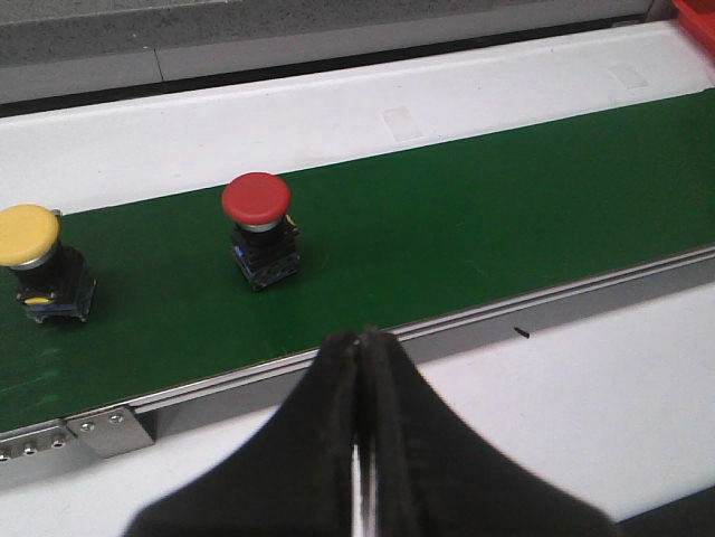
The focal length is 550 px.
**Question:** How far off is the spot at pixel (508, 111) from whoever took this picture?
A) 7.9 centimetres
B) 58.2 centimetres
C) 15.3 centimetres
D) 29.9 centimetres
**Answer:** B

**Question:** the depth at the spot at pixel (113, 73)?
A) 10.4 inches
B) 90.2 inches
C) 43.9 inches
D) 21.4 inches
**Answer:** D

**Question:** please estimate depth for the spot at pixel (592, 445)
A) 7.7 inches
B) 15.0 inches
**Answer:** B

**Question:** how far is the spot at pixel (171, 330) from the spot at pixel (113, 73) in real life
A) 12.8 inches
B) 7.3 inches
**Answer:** A

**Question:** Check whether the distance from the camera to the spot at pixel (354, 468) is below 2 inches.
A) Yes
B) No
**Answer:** B

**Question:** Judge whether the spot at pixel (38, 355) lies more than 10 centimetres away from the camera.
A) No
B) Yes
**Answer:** B

